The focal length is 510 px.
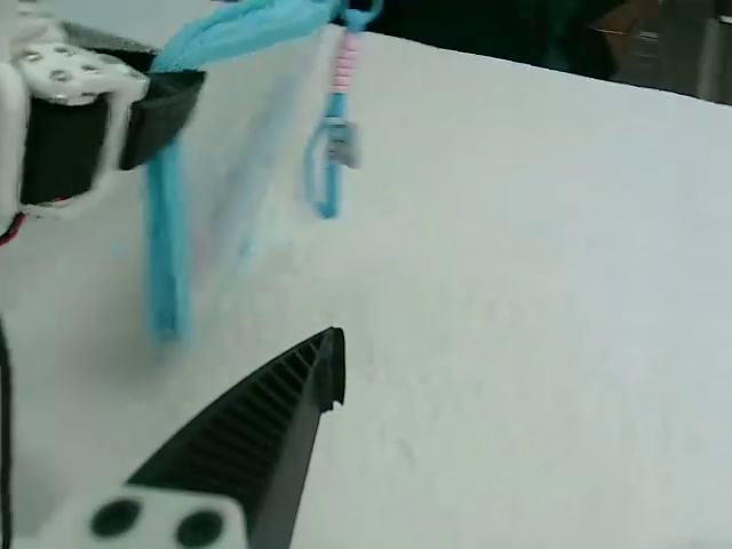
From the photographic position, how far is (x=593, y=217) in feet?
1.361

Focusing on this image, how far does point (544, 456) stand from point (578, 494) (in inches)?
1.12

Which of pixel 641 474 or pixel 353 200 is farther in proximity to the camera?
pixel 353 200

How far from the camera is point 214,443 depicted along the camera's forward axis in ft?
0.302

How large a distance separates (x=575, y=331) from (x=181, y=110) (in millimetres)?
296

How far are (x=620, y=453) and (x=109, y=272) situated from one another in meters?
0.401

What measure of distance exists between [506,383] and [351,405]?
0.109 m

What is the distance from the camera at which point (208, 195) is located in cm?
44.5

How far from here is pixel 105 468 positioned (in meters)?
0.351

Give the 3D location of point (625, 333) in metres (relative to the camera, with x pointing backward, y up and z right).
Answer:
(-0.373, -0.042, 0.178)

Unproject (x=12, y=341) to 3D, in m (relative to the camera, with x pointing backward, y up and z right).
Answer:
(-0.398, -0.051, -0.282)

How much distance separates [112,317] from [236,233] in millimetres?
114

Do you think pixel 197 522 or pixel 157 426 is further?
pixel 157 426

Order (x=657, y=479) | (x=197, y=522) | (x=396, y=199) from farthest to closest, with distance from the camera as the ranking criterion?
(x=396, y=199), (x=657, y=479), (x=197, y=522)

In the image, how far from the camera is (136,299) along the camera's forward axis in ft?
1.337

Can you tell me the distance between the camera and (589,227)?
1.350 feet

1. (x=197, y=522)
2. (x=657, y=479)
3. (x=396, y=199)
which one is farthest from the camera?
(x=396, y=199)

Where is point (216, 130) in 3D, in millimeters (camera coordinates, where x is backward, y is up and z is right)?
(-476, 133, -149)

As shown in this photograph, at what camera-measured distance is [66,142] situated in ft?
0.653

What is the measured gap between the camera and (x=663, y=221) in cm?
41.0

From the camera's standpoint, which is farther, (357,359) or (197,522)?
(357,359)

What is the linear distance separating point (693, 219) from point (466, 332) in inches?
8.13

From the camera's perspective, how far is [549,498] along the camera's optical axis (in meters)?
0.327
